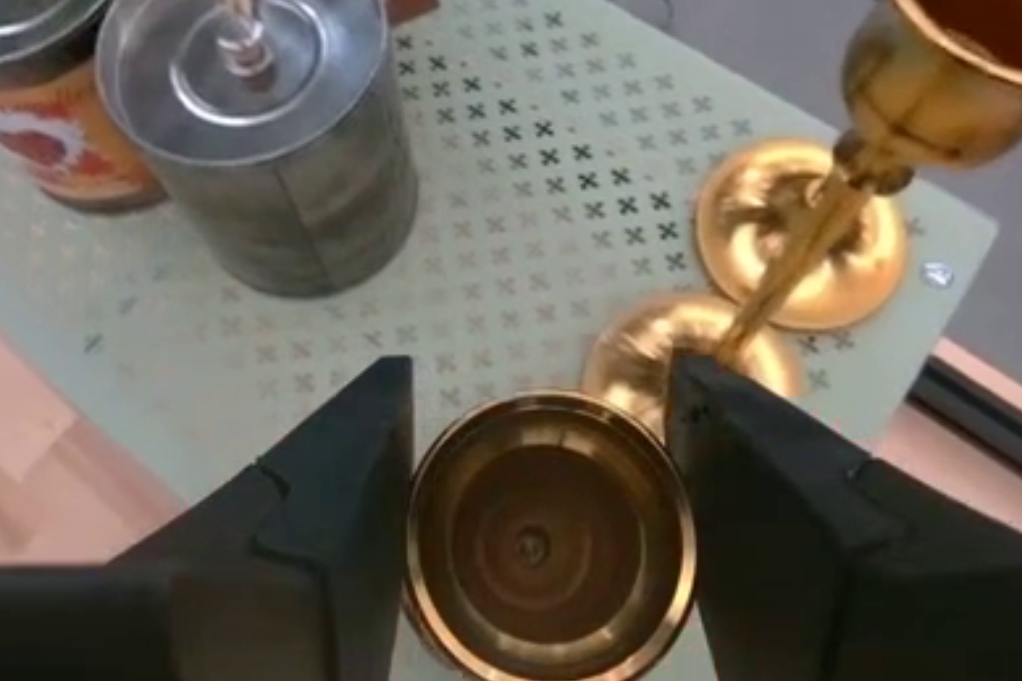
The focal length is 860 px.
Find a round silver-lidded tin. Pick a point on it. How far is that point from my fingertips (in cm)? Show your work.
Where the fingertips would meet: at (539, 392), depth ~ 10.9 cm
Round silver-lidded tin: at (271, 138), depth ~ 20.9 cm
Forward = object depth - fingertip depth = 20.9 - 10.9 = 10.0 cm
Right of the fingertips ~ -5.5 cm
Down from the fingertips ~ -4.5 cm
Distance = sqrt(forward**2 + right**2 + down**2) = sqrt(10.0**2 + (-5.5)**2 + (-4.5)**2) = 12.3 cm
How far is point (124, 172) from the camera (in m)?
0.275
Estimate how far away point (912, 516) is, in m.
0.065
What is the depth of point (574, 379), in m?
0.272
